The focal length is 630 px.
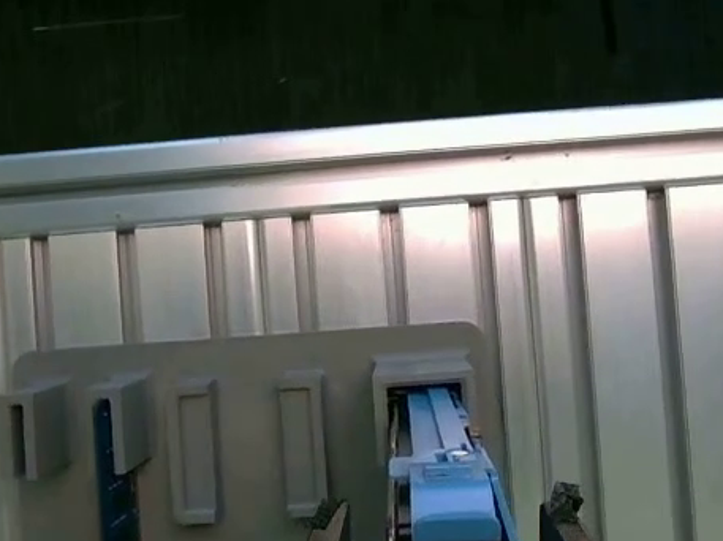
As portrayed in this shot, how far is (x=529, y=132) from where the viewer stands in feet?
0.896

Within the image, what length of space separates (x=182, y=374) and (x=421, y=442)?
137 millimetres

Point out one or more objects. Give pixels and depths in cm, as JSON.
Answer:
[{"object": "disk", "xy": [456, 503], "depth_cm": 12.5}]

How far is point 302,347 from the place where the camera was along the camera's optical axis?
0.273 meters

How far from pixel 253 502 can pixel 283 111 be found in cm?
87.1

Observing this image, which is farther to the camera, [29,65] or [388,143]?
[29,65]

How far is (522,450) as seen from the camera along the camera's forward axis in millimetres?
273

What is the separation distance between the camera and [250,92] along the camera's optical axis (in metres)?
1.064

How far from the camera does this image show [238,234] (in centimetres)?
28.3

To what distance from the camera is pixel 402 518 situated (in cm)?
13.6

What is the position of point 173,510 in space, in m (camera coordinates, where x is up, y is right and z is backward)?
(-0.099, -0.078, -0.266)

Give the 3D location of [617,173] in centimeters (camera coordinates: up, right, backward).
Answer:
(4.3, 11.4, -27.2)

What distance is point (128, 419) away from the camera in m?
0.261

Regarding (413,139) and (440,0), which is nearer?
(413,139)

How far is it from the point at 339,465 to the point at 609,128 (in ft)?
0.619

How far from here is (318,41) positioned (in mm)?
1060

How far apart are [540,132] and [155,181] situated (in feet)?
0.568

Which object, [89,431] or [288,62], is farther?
[288,62]
